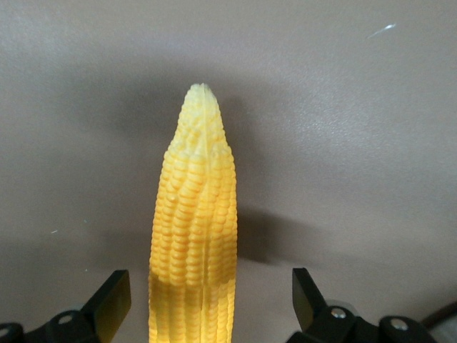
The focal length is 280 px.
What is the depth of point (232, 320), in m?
0.155
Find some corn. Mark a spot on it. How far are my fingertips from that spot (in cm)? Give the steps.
Where the fingertips would meet: pixel (211, 273), depth ≈ 16.4 cm
Corn: pixel (193, 244), depth ≈ 13.1 cm
Ahead = object depth - fingertip depth = 13.1 - 16.4 = -3.3 cm
Right of the fingertips ≈ -0.7 cm
Down from the fingertips ≈ -2.6 cm
Total distance = √(ahead² + right² + down²) = √((-3.3)² + (-0.7)² + (-2.6)²) = 4.3 cm
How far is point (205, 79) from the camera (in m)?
0.157
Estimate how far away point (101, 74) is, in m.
0.159
